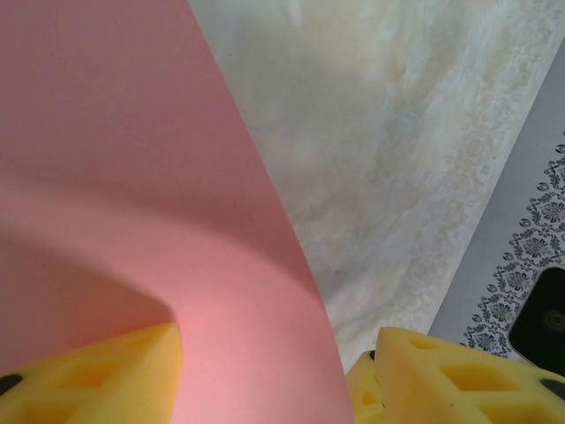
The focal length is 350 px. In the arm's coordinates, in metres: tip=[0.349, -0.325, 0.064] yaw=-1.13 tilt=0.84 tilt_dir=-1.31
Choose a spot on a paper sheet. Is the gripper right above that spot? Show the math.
Paper sheet: pixel (115, 176)
Where the gripper would land: (238, 309)
Offset right in the image ≈ -0.016 m
Offset up in the image ≈ 0.042 m
Image right, in the arm's axes = (cos(yaw), sin(yaw)) = (cos(-1.13), sin(-1.13)) = (0.427, -0.904)
Image up, in the arm's axes = (-sin(yaw), cos(yaw)) = (0.904, 0.427)
Move = offset right × image right + offset up × image up = -0.016 × (0.427, -0.904) + 0.042 × (0.904, 0.427) = (0.031, 0.032) m
New position = tip + move = (0.349, -0.325) + (0.031, 0.032) = (0.380, -0.293) m
Length of the move = √(0.031² + 0.032²) = 0.045 m
Lined up (within 0.02 m)? 0.045 ≥ 0.02, so no
